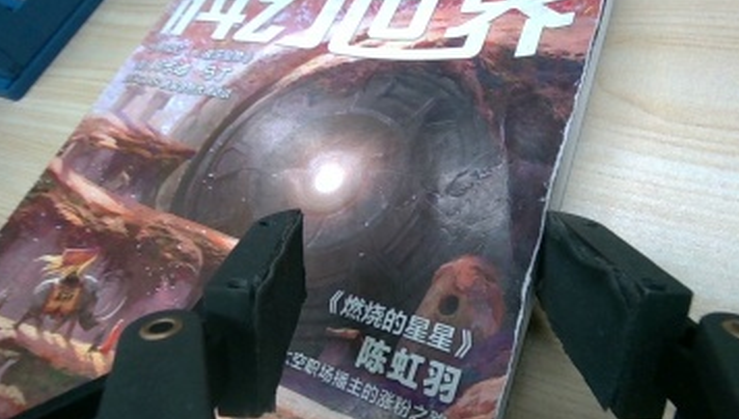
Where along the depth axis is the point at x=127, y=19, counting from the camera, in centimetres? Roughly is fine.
Roughly 23 centimetres.
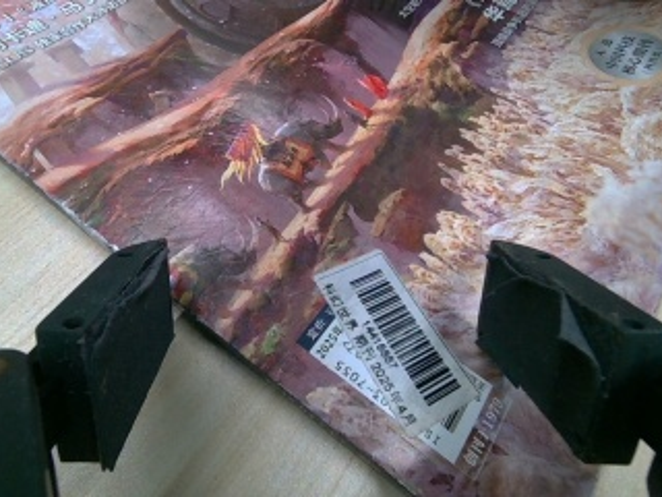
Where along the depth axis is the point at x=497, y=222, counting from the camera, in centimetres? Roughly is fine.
Roughly 13 centimetres.
